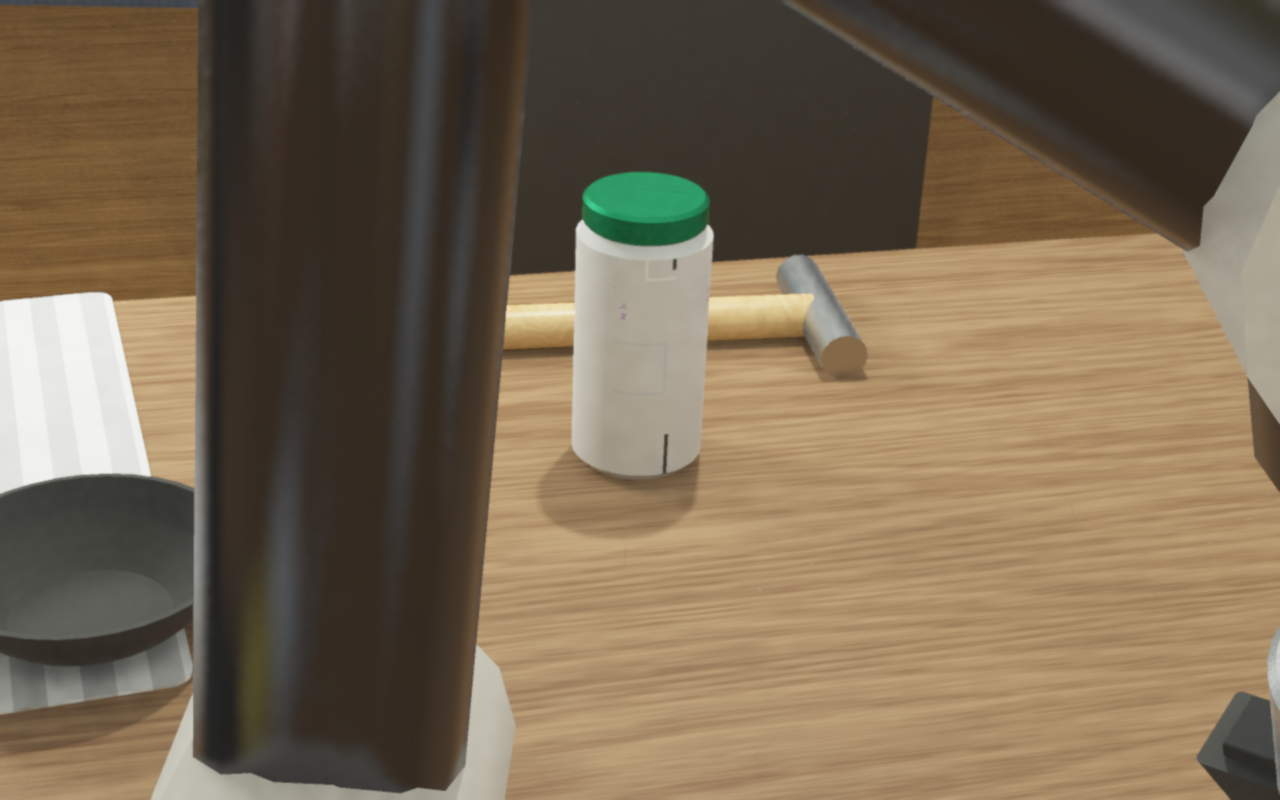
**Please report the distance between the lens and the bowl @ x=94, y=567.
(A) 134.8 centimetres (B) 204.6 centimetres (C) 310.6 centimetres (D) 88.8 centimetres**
(D)

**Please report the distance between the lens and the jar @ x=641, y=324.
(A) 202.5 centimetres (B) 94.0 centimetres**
(B)

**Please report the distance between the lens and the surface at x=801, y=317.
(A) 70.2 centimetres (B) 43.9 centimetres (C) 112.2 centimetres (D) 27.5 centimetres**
(C)

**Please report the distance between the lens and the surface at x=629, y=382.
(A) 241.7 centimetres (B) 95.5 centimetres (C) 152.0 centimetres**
(B)

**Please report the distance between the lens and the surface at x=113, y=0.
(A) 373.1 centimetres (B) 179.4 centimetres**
(A)

